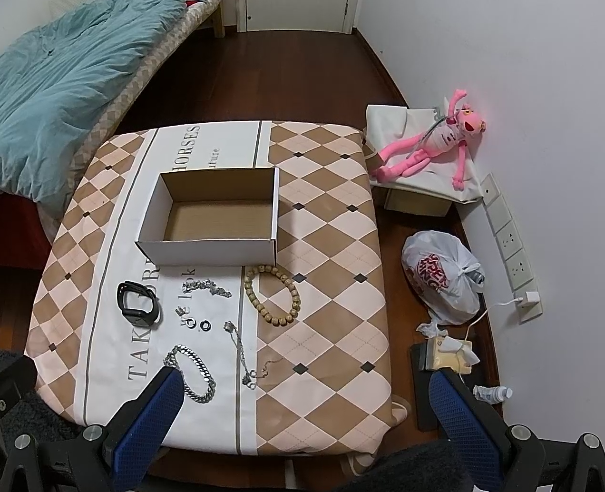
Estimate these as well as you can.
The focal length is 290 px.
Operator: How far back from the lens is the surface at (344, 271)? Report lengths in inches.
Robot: Looks like 15.7 in.
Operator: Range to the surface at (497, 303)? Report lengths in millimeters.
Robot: I'd say 713 mm.
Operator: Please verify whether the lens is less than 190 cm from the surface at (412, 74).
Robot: Yes
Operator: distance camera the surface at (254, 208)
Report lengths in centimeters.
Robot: Roughly 44.3 cm from the viewpoint.
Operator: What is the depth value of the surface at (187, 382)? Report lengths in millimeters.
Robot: The surface at (187, 382) sits about 312 mm away.
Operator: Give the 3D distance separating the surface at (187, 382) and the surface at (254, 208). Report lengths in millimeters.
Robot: 267 mm or so.
